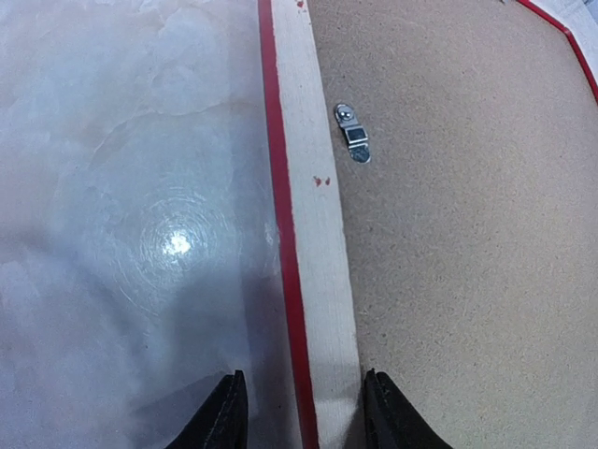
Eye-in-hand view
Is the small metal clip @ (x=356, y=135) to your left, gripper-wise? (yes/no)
no
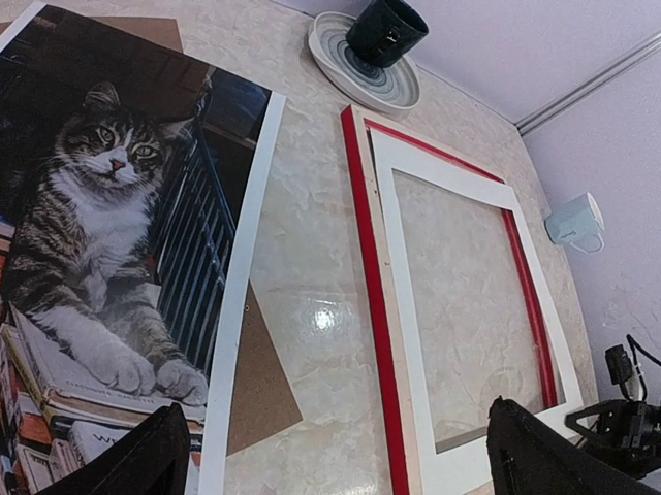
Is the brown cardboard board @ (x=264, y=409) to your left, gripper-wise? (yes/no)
yes
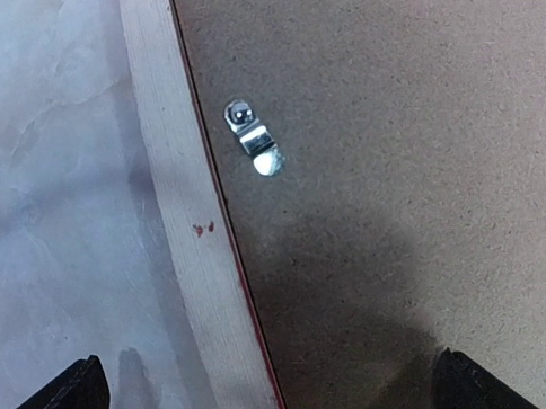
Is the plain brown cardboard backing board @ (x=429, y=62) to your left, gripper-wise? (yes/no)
no
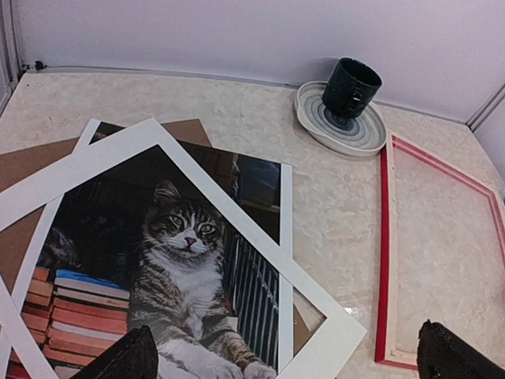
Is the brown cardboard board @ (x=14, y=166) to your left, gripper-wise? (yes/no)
yes
